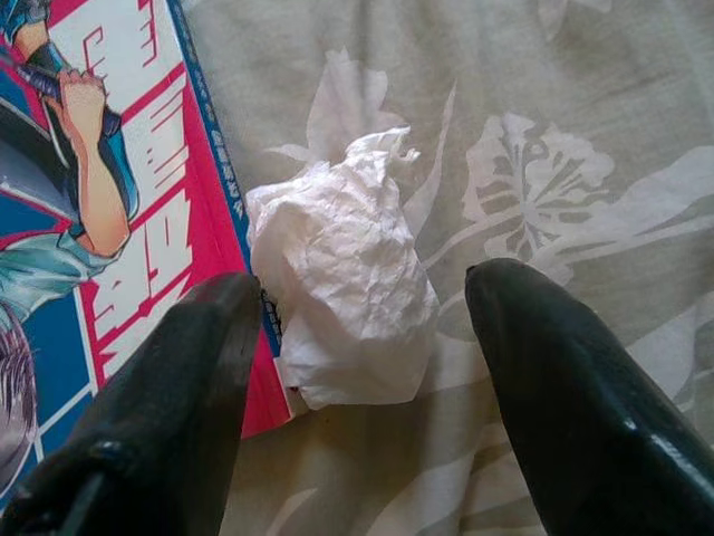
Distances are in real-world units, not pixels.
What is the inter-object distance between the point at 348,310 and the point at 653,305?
0.308 feet

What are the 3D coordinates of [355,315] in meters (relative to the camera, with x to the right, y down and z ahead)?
(0.000, 0.010, 0.094)

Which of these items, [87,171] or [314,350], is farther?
[87,171]

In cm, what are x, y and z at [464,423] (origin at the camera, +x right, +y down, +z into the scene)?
(3.0, 4.3, 12.3)

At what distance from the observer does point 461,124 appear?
0.456 ft

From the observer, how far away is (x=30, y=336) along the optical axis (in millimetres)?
127

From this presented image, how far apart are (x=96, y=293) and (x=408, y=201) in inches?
3.76

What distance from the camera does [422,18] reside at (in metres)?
0.147

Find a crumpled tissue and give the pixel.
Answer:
(343, 325)

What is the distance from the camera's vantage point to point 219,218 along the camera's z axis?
0.128 metres

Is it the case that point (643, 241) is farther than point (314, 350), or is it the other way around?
point (643, 241)

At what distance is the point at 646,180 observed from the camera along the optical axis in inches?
5.24

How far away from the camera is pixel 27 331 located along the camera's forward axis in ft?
0.416

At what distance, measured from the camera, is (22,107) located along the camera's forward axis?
13.9 centimetres

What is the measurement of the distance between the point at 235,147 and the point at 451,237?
0.073 metres

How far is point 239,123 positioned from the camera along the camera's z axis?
0.474ft

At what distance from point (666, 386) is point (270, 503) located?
0.117m

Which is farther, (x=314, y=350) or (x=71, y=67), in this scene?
(x=71, y=67)
